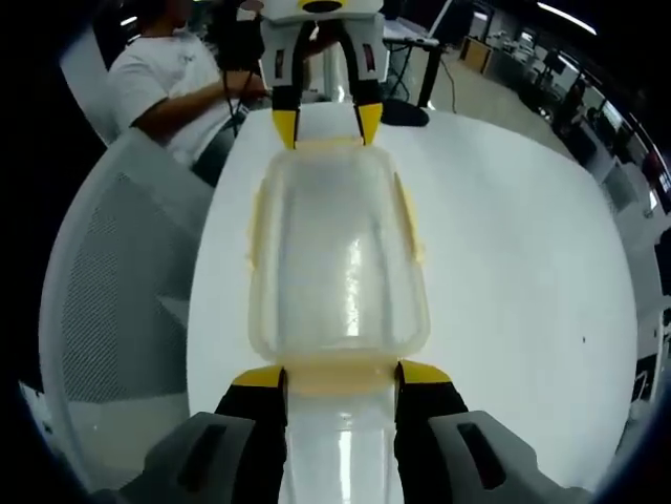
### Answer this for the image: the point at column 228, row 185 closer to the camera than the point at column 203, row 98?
yes

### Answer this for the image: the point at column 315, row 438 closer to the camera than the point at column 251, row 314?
yes

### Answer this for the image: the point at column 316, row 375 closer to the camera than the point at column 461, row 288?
yes

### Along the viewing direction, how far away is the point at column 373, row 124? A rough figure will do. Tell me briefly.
It's about 169 mm away.

